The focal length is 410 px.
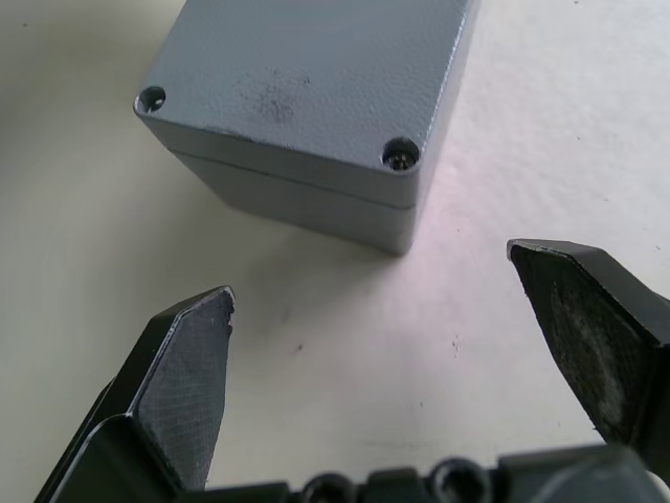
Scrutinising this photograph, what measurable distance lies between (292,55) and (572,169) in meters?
0.10

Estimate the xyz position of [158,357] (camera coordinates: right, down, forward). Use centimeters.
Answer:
(-3.0, 1.9, 6.9)

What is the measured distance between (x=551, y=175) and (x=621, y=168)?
24 millimetres

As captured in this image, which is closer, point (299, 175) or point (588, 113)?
point (299, 175)

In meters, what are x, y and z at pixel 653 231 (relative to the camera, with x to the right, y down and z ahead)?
(0.101, -0.005, 0.128)

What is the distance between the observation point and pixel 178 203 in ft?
0.46

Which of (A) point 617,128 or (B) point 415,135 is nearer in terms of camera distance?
(B) point 415,135

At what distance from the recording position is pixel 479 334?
12.1 centimetres

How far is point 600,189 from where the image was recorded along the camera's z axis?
134 millimetres

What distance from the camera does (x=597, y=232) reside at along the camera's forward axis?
0.425 ft

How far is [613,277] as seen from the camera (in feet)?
0.23

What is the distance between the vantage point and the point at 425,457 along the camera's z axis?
0.367 ft

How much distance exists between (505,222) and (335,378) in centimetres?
7.2

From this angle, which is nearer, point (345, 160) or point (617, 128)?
point (345, 160)

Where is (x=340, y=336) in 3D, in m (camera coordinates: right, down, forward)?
(0.002, 0.027, 0.125)

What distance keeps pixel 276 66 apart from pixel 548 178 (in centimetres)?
9.6

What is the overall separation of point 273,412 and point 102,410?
0.207 ft

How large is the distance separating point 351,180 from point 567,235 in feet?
0.27

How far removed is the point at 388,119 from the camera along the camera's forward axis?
8.4cm

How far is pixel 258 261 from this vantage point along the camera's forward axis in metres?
0.14

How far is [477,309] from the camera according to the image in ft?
0.41
